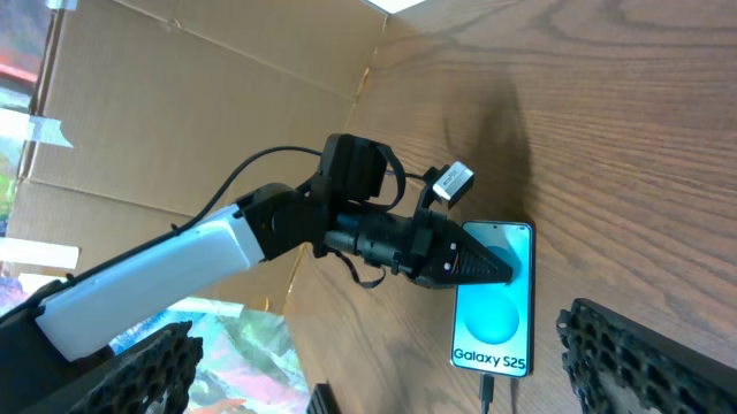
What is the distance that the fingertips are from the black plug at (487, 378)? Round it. 13 in
